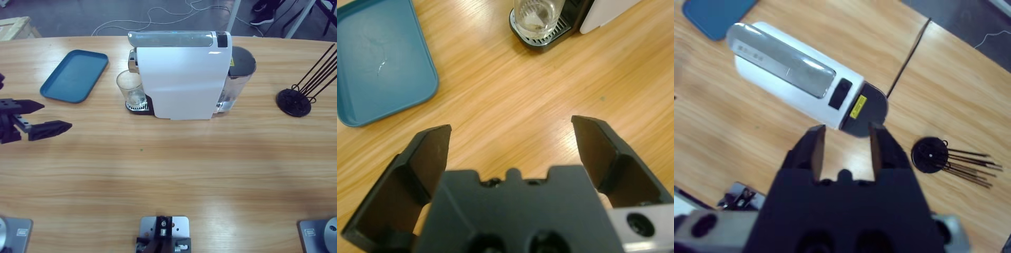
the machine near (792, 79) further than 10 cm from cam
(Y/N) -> Y.
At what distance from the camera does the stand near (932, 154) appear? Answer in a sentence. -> From the lens, the stand near (932, 154) is about 46.6 cm away.
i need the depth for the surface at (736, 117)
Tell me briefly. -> The camera depth at the surface at (736, 117) is 44.6 cm.
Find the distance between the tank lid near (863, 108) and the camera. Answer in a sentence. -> The camera depth at the tank lid near (863, 108) is 29.4 cm.
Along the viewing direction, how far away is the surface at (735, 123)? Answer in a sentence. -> The surface at (735, 123) appears at a camera distance of 44.6 cm.
